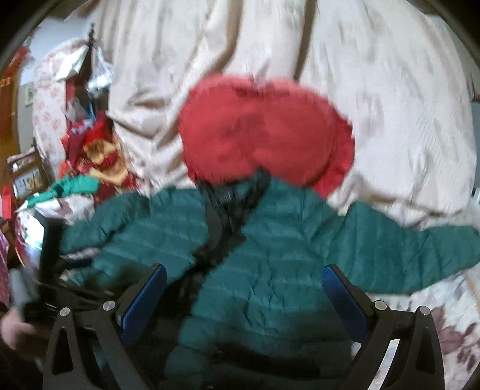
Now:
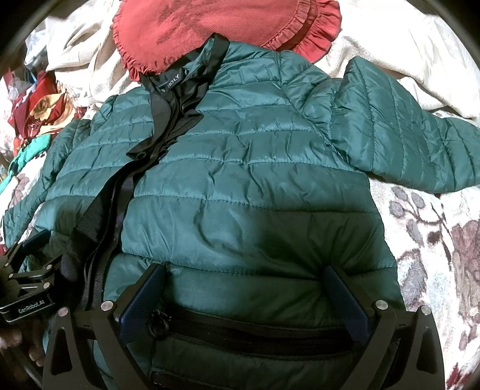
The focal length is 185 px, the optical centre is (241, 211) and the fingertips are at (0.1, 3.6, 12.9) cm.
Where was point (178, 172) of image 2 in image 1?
[232, 280]
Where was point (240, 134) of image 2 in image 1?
[269, 260]
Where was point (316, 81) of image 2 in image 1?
[325, 221]
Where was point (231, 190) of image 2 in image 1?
[262, 298]
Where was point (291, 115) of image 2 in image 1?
[303, 249]
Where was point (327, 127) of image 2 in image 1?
[324, 261]
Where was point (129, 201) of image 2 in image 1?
[199, 289]
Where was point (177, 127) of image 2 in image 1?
[228, 244]
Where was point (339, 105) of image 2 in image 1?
[335, 245]
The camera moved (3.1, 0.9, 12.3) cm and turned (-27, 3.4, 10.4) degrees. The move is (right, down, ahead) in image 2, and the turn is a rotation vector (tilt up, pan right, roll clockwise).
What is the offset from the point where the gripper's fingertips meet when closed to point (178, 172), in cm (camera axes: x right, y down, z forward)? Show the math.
Match in image 1: (232, 280)
Lens distortion: small
Without the rotation = (232, 280) rotated by (27, -3.4, -10.4) degrees = (226, 192)
Disparity in x = 226 − 178 = 48 px
Pixels from centre = 226 − 241 = -15 px
Depth = (focal length × move right − pixels from centre × move ahead) / disparity = (185 × 3.1 − (-15) × 12.3) / 48 = (573.5 − (-184.5)) / 48 = 758 / 48 = 15.8 cm
Right of the camera ≈ -5.7 cm
Down from the camera ≈ -3.6 cm
From the fingertips = (right, down, depth) − fingertips = (-5.7, -3.6, 15.8) − (0.1, 3.6, 12.9) = (-5.8, -7.2, 2.9) cm
Between the fingers? no
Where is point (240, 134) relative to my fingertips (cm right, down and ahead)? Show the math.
Match in image 1: (269, 260)
Lens distortion: too large to triangulate
Depth by eye ≈ 18.6 cm
Right of the camera ≈ -0.1 cm
Down from the camera ≈ -8.2 cm
From the fingertips = (right, down, depth) − fingertips = (-0.1, -8.2, 18.6) − (0.1, 3.6, 12.9) = (-0.2, -11.8, 5.7) cm
Between the fingers? no
